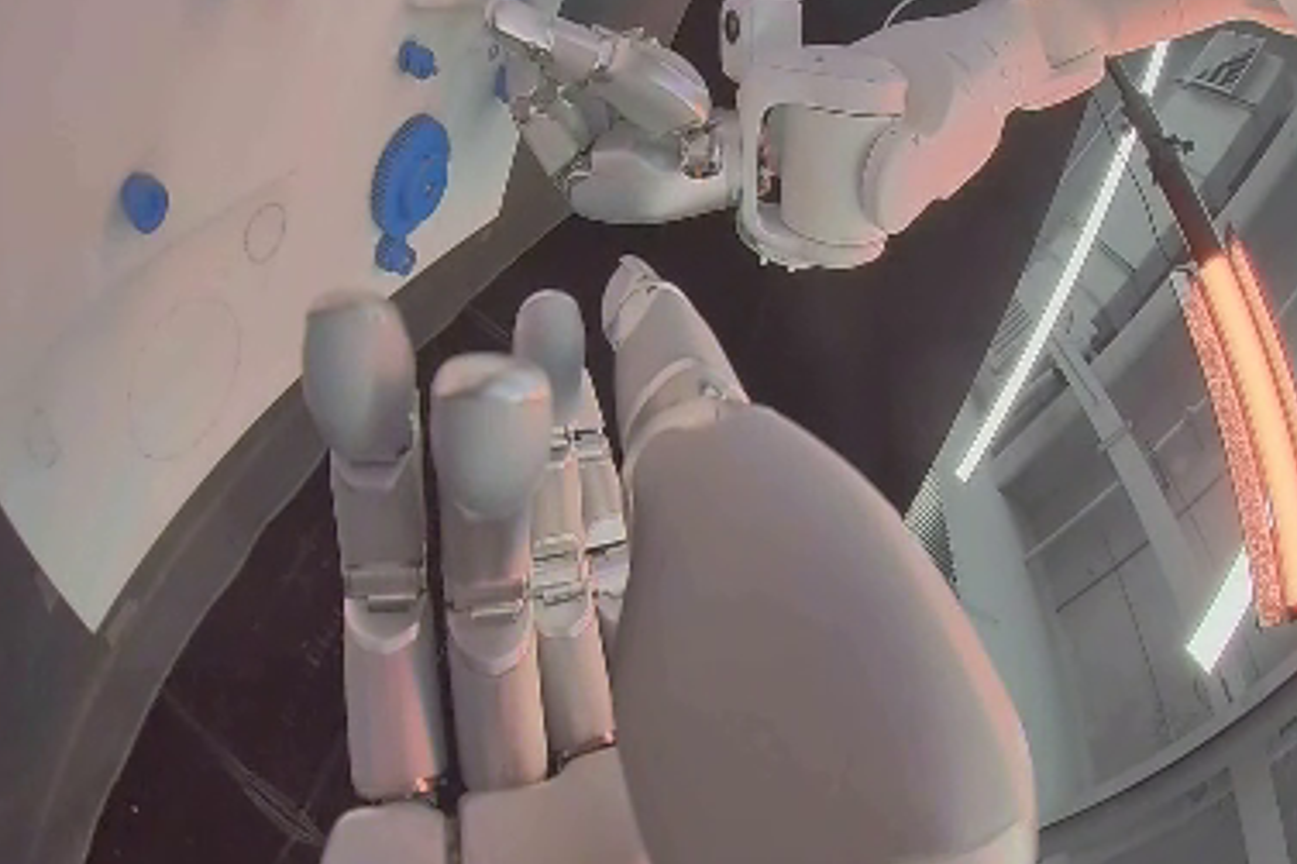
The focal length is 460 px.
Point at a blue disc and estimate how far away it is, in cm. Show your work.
Location: (411, 184)
Endpoints: (404, 236), (417, 117)
Size in pixels = √((417 − 404)² + (236 − 117)²) = 120 px
True size ≈ 5.7 cm
Depth = focal length × true size ÷ size in pixels = 460 × 5.7 ÷ 120 = 21.9 cm
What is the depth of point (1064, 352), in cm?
218.1
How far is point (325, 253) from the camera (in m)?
0.191
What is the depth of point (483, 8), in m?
0.209
